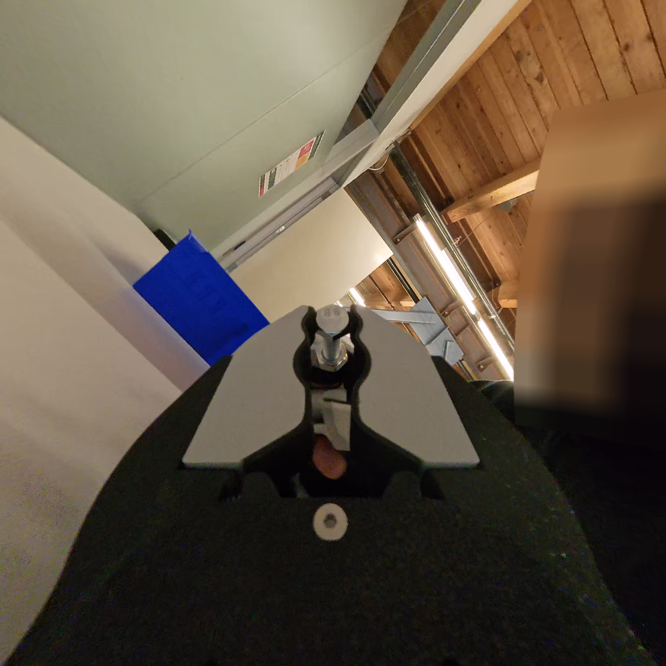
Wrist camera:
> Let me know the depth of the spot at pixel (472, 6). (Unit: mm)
The distance from the camera to the spot at pixel (472, 6) is 1231 millimetres.
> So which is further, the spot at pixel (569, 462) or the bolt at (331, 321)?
Of the spot at pixel (569, 462) and the bolt at (331, 321), the more remote from the camera is the spot at pixel (569, 462).
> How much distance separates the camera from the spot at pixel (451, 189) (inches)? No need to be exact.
The spot at pixel (451, 189) lies at roughly 131 inches from the camera.
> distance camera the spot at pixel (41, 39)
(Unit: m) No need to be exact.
The spot at pixel (41, 39) lies at roughly 0.38 metres from the camera.
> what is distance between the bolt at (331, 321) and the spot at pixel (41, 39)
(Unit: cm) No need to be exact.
The vector from the bolt at (331, 321) to the spot at pixel (41, 39) has a length of 61 centimetres.
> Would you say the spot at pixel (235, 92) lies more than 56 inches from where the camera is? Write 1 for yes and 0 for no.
0
